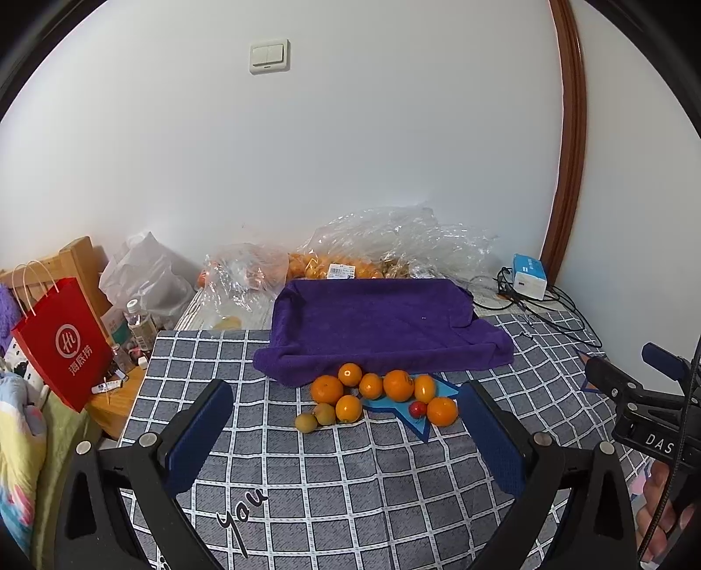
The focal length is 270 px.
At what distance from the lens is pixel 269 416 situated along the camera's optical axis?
1.003 feet

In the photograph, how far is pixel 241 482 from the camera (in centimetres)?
22.7

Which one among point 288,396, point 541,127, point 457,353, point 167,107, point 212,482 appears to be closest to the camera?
point 212,482

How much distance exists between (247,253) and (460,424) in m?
0.48

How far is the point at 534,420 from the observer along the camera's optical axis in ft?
0.95

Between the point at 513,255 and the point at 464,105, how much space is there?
447 mm

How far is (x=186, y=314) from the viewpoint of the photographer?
1.556ft

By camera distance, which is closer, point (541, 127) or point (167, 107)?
point (167, 107)

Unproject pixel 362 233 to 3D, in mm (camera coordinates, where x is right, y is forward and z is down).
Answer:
(37, 593, -159)

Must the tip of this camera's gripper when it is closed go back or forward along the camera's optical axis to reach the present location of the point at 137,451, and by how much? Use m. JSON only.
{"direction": "back", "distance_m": 0.078}

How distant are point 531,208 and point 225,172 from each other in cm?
81.3

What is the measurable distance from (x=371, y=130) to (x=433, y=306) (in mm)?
404

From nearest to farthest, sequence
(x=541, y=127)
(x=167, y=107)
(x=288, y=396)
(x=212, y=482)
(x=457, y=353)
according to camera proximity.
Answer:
(x=212, y=482)
(x=288, y=396)
(x=457, y=353)
(x=167, y=107)
(x=541, y=127)

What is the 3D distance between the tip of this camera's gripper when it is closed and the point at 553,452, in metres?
0.10

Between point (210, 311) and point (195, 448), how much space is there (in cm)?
41.9

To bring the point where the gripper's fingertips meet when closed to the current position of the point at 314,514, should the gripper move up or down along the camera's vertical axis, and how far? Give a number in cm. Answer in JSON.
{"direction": "down", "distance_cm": 17.6}

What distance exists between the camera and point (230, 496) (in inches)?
8.34

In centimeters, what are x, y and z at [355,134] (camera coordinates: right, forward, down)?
(1.9, 50.7, -37.1)

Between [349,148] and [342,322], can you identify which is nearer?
[342,322]

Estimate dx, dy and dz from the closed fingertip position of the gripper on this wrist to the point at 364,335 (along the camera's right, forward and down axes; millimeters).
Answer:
(29, 304, 16)

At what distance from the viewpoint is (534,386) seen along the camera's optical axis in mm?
339

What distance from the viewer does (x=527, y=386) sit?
34.2cm

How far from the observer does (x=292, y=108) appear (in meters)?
0.46

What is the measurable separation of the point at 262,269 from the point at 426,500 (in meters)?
0.47

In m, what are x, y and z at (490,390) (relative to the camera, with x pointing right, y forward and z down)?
(0.213, 0.342, 0.126)

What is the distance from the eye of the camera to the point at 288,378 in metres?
0.34

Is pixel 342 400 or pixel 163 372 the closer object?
pixel 342 400
